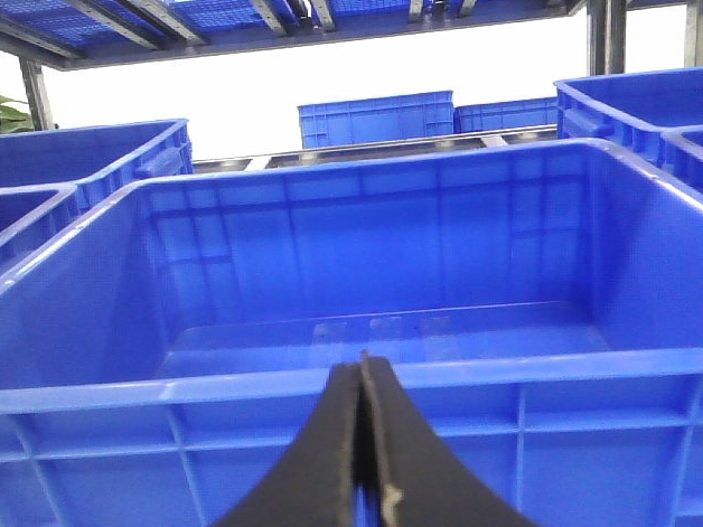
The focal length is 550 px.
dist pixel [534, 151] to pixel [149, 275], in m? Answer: ~0.366 m
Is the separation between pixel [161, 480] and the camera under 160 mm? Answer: no
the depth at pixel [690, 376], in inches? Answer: ~8.2 in
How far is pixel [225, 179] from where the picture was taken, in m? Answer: ~0.503 m
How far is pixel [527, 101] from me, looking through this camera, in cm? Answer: ~179.6 cm
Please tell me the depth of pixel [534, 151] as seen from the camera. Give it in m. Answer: ~0.486 m
